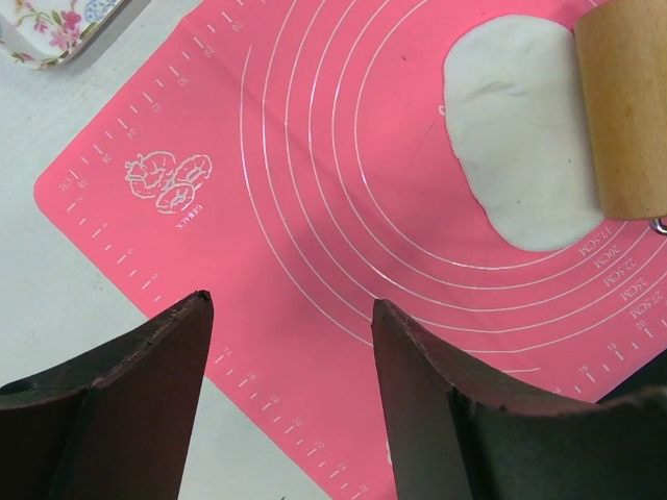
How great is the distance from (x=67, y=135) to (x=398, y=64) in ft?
0.580

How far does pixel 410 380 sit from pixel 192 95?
0.192 metres

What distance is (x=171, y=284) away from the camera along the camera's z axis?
244 mm

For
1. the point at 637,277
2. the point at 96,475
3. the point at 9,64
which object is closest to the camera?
the point at 96,475

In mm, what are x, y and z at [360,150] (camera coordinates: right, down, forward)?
(13, -52, 236)

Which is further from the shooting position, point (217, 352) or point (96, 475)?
point (217, 352)

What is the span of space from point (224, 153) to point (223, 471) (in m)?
0.186

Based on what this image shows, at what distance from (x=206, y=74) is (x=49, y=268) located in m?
0.138

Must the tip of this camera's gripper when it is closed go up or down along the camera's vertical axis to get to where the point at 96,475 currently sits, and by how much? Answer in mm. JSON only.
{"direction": "down", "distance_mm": 17}

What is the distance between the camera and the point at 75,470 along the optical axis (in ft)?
0.206

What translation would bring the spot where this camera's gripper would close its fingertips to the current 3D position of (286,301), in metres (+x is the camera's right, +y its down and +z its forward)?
(-0.012, 0.010, 0.099)

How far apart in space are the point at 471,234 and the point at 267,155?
11.6 centimetres

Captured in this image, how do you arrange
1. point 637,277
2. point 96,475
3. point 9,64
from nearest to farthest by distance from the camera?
point 96,475, point 9,64, point 637,277

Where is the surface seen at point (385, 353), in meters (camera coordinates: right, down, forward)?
(0.014, 0.029, 0.127)

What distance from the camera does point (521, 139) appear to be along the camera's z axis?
0.773 ft

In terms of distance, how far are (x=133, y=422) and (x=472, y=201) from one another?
0.663 ft

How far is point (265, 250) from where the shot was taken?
0.243m

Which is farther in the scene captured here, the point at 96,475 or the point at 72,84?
the point at 72,84

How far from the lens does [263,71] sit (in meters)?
0.228

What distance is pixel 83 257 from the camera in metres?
0.241

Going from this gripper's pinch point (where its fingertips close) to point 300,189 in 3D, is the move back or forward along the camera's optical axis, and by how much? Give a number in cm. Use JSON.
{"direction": "forward", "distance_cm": 9.0}

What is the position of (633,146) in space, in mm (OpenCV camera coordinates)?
(132, -46, 206)

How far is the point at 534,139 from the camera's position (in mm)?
236

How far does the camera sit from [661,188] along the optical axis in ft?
0.673

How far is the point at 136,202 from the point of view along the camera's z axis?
23.6 cm

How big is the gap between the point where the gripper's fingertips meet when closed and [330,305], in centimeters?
10.2
